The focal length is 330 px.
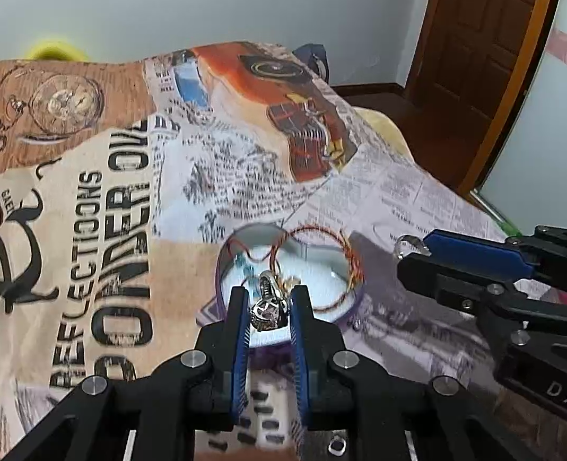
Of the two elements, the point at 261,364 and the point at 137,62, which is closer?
the point at 261,364

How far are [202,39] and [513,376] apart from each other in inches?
58.42

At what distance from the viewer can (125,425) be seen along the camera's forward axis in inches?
2.48

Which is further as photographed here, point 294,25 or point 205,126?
point 294,25

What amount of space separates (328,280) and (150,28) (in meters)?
1.307

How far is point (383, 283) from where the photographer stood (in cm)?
24.9

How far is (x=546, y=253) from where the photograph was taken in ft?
0.386

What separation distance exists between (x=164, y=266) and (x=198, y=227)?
0.144 feet

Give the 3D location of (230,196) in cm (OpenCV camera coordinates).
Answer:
(-4.6, -2.9, 28.1)

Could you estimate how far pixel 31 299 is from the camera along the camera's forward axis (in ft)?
0.573

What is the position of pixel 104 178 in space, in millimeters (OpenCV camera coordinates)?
(-168, -47, 271)

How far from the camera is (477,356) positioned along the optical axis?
197 mm

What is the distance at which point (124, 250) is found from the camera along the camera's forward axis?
221mm

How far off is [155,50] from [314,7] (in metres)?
0.808

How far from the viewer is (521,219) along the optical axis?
41.21 inches

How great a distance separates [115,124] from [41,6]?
0.956 meters

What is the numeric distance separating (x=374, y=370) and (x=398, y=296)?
177 mm

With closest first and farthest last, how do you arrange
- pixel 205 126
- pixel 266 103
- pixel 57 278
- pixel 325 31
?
1. pixel 57 278
2. pixel 205 126
3. pixel 266 103
4. pixel 325 31

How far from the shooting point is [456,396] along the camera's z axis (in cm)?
6.4

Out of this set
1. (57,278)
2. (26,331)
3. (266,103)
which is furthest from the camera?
(266,103)

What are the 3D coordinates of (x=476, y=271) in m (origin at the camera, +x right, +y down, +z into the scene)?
(0.080, 0.018, 0.119)

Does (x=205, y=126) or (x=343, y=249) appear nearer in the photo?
(x=343, y=249)

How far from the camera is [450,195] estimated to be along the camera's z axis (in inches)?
13.77
